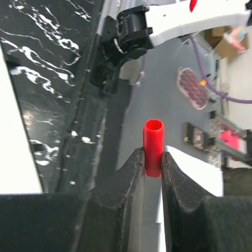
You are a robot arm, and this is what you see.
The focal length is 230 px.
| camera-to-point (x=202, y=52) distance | 87.6 centimetres |
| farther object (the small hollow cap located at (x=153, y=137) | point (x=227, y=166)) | Point (x=227, y=166) |
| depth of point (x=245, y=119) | 217.5 centimetres |
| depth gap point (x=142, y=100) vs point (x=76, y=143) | 14.1 centimetres |
